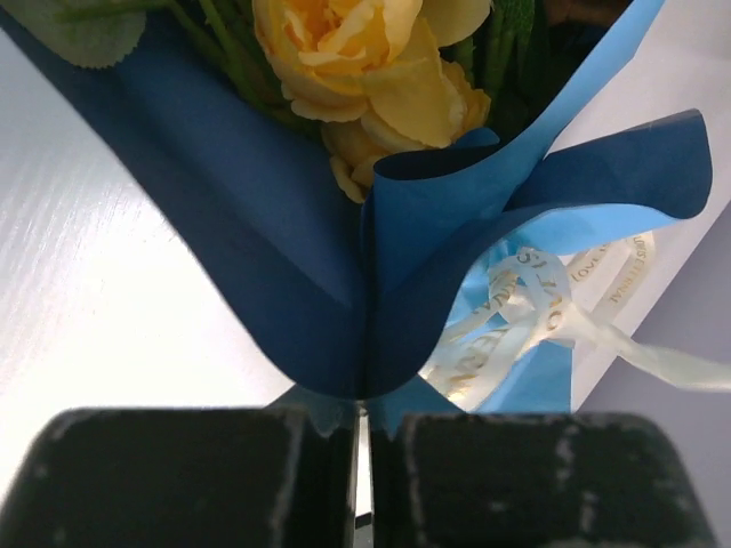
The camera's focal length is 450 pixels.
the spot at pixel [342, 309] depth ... 0.115 meters
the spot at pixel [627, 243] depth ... 0.471 meters
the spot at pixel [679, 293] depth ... 0.781 meters
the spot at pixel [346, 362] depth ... 0.101 meters
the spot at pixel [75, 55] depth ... 0.101 meters
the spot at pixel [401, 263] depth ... 0.121 meters
